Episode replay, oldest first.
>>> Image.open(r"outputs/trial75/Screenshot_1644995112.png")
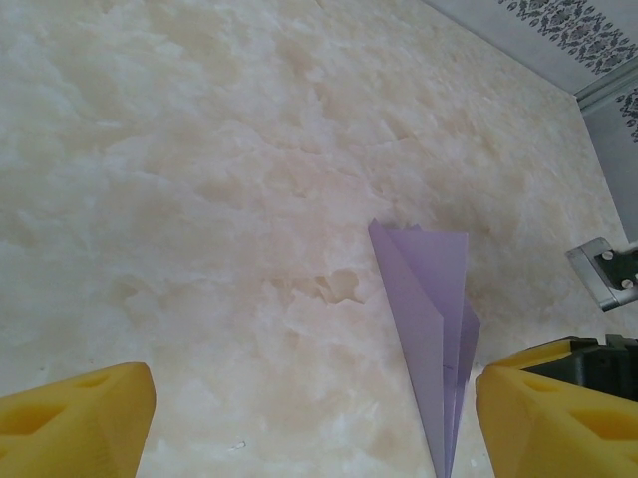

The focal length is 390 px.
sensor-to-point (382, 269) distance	32.5 cm
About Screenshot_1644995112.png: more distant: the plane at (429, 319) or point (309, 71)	point (309, 71)
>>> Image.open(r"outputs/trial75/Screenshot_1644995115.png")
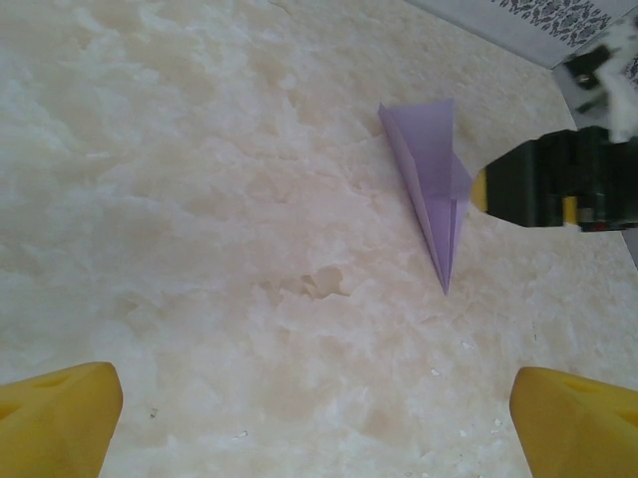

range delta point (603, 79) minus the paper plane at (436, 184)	-15.3 cm
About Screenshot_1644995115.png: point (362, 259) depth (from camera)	35.1 cm
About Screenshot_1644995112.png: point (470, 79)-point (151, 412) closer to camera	point (151, 412)
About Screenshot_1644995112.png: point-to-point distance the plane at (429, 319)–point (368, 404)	7.7 cm
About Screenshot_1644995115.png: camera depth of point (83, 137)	26.9 cm
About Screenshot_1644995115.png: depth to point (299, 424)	27.0 cm
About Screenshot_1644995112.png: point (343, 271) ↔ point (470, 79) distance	38.8 cm
